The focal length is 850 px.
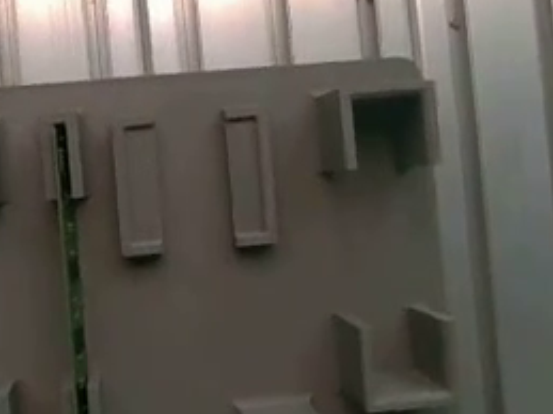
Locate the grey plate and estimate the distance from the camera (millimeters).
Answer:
(323,272), 373 millimeters

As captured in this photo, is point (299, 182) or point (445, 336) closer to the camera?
point (445, 336)

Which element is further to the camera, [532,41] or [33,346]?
[532,41]

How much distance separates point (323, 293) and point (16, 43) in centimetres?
17.2

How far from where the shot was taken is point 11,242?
34.9 cm

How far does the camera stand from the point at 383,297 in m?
0.38

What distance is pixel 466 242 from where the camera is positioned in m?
0.39

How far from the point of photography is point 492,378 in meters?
0.40

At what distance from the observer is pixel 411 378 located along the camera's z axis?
0.36 m

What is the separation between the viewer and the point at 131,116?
345mm

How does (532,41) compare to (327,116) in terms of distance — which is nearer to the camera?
(327,116)

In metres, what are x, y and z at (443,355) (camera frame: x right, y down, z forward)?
(0.064, 0.057, 0.347)

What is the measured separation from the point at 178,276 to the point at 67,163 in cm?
6.9

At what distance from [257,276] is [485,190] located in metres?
0.11

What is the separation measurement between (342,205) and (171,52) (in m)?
0.10

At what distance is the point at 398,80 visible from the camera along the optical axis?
0.34m

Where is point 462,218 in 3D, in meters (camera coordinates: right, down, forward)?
(0.080, 0.005, 0.389)

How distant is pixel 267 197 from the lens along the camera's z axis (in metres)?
0.36

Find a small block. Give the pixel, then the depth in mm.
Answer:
(75, 165), 332 mm
